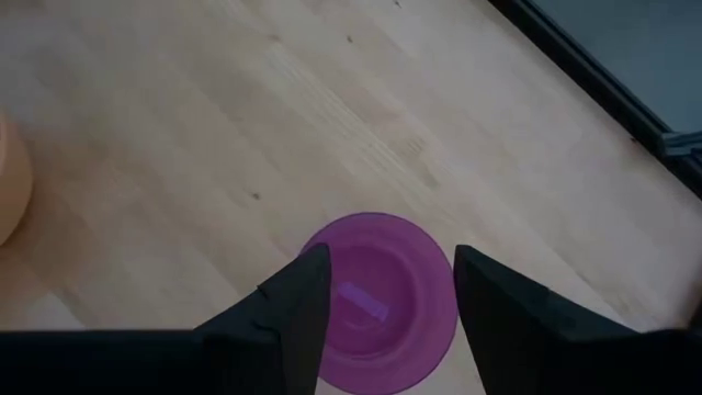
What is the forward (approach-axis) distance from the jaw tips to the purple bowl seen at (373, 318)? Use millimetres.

122 mm or so.

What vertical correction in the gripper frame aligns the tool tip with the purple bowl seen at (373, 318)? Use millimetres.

Move the gripper 122 mm down.

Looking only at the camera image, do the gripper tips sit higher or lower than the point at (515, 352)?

In the camera image, the gripper tips appear higher than the point at (515, 352).

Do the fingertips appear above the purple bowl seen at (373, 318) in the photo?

Yes.

